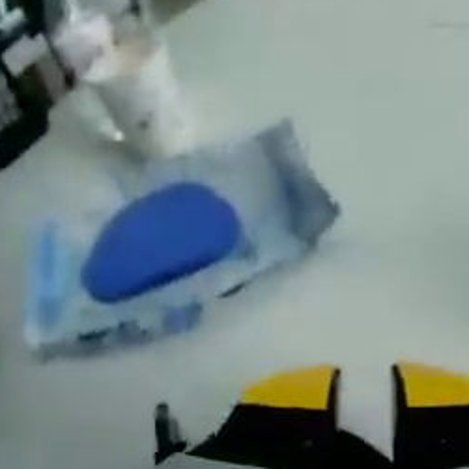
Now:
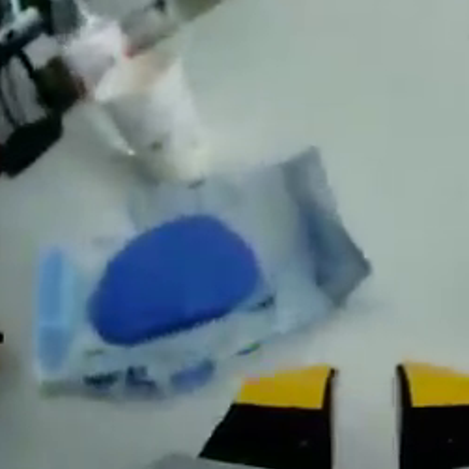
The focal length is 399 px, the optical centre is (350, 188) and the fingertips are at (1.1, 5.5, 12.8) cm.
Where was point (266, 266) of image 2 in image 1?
[246, 221]
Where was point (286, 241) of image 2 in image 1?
[265, 199]
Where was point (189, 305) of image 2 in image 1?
[176, 260]
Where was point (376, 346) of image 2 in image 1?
[347, 281]
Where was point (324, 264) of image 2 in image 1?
[299, 214]
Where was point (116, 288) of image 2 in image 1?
[107, 253]
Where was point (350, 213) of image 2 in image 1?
[321, 168]
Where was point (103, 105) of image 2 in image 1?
[94, 87]
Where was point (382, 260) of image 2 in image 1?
[349, 205]
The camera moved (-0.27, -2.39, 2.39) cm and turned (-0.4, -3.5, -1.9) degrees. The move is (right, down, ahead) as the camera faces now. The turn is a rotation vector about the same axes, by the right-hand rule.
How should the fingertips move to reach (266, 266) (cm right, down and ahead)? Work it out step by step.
In image 1: (246, 221)
Lens distortion: small
With the camera's turn undone = (246, 221) rotated by (0.4, 3.5, 1.9) degrees = (271, 215)
Disparity in y = 215 − 266 = -51 px
Pixels from centre = 215 − 188 = 27 px
Depth = (focal length × move down − pixels from centre × move ahead) / disparity = (399 × (-2.39) − 27 × 2.39) / (-51) = (-953.61 − 64.53) / (-51) = -1018.14 / (-51) = 20.0 cm
Right of the camera ≈ -4.4 cm
Down from the camera ≈ 4.0 cm
From the fingertips = (right, down, depth) − fingertips = (-4.4, 4.0, 20.0) − (1.1, 5.5, 12.8) = (-5.5, -1.5, 7.2) cm
Is that point where the fingertips would close? no
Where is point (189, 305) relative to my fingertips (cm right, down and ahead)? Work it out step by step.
In image 1: (176, 260)
Lens distortion: too large to triangulate
Depth by eye ≈ 17.8 cm
Right of the camera ≈ -7.9 cm
Down from the camera ≈ 5.7 cm
From the fingertips = (right, down, depth) − fingertips = (-7.9, 5.7, 17.8) − (1.1, 5.5, 12.8) = (-9.0, 0.2, 5.0) cm
Is that point where the fingertips would close? no
